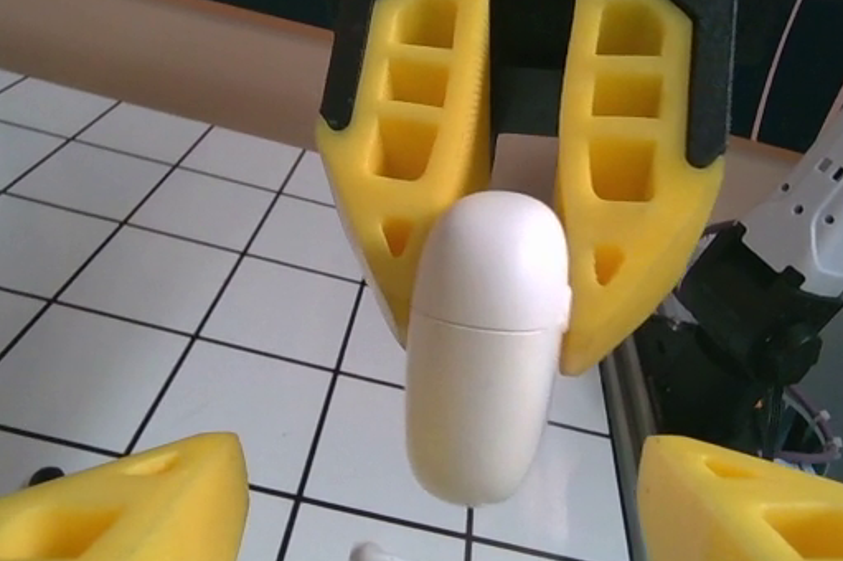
Could you tell me how long the white charging case is in the real world? Round it. Spell it out. Two inches.
For my depth test, please say which of the white earbud and the white charging case is the farther object. The white earbud.
Confirm or deny: the white charging case is wider than 2 inches. Nope.
